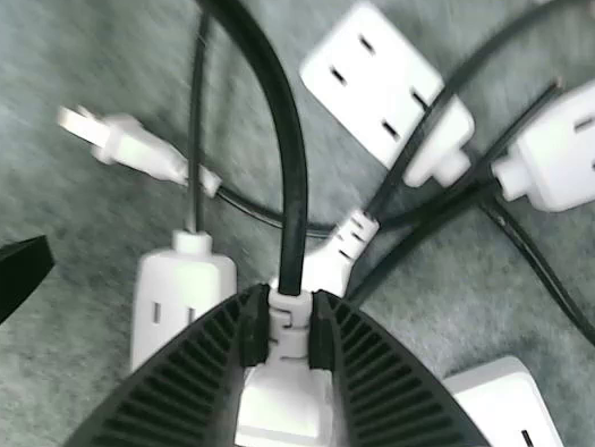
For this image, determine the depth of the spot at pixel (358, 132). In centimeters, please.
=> I'd estimate 15.5 cm.
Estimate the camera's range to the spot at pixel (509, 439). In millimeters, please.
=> Somewhere near 151 mm.
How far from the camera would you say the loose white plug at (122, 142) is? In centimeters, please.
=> 16.9 cm.
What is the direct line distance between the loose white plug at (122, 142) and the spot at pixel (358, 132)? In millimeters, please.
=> Around 76 mm.
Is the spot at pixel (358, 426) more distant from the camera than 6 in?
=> no
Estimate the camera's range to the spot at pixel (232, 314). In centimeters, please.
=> Around 12.0 cm.
